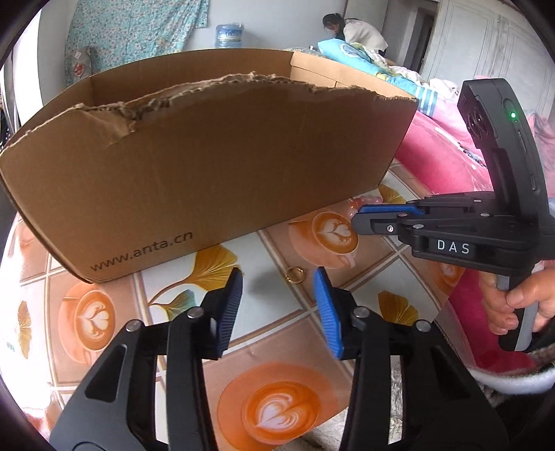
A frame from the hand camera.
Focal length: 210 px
Pixel (x=326, y=53) appears at a camera distance of 0.65 meters.
Going straight from pixel (x=456, y=211) to pixel (x=326, y=53) covers 0.84 meters.
Looking through the camera, pixel (x=208, y=253) is about 0.14 meters away.
Depth-wise, of pixel (x=154, y=191) and pixel (x=337, y=174), the nearer is pixel (x=154, y=191).
